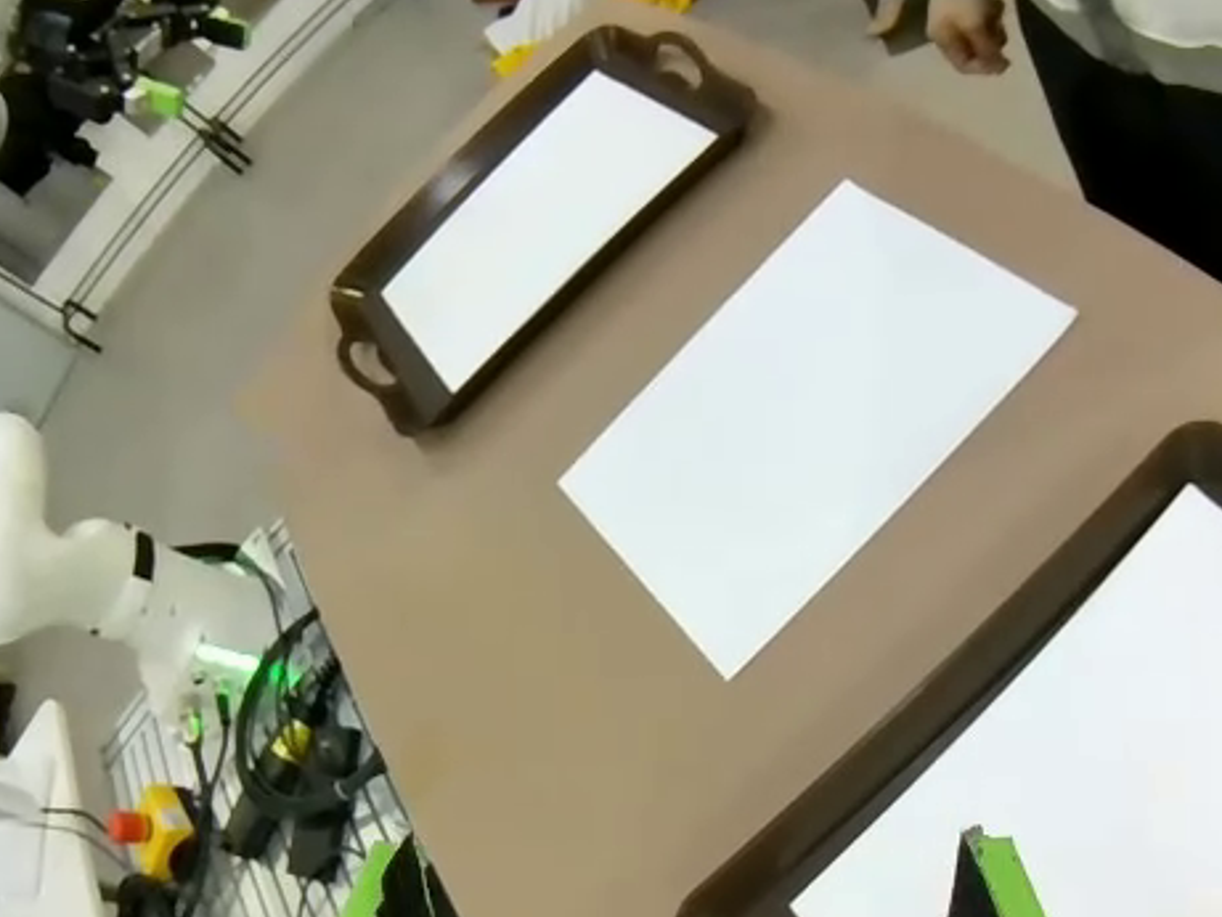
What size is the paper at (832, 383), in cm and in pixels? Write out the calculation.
True size ≈ 29.4 cm
Opposite edges: (644, 582), (961, 247)
Size in the image = √((961 - 644)² + (582 - 247)²) = 461 px
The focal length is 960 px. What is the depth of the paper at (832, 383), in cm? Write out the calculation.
Distance = focal length × true size / size in the image = 960 × 29.4 / 461 = 61.2 cm
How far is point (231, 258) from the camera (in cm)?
326.4
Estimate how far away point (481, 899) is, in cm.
57.2
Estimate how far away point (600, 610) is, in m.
0.606
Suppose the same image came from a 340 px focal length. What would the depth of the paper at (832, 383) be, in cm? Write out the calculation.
Distance = focal length × true size / size in the image = 340 × 29.4 / 461 = 21.7 cm
